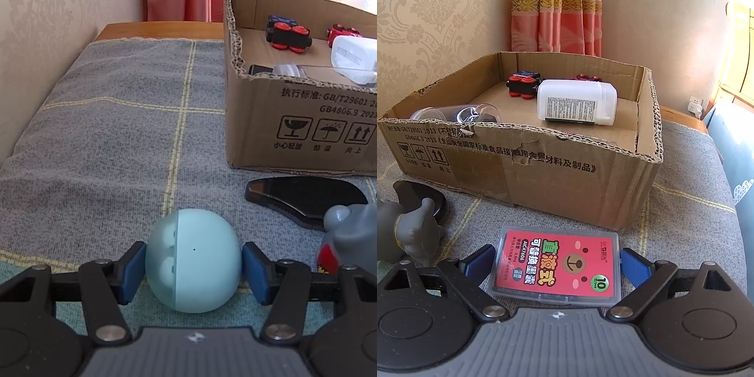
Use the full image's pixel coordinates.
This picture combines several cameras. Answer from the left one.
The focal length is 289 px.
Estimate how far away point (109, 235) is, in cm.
17.2
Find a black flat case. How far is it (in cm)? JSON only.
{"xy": [305, 197], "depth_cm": 17.6}
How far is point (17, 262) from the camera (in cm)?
15.3
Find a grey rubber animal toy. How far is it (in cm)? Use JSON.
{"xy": [373, 233], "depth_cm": 11.7}
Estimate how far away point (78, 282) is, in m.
0.091
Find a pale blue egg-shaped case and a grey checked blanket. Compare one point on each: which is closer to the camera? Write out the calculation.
Pale blue egg-shaped case: at (193, 260), depth ≈ 12.6 cm
Grey checked blanket: at (121, 136), depth ≈ 21.8 cm
Comparison: 12.6 < 21.8
Closer to the camera: pale blue egg-shaped case
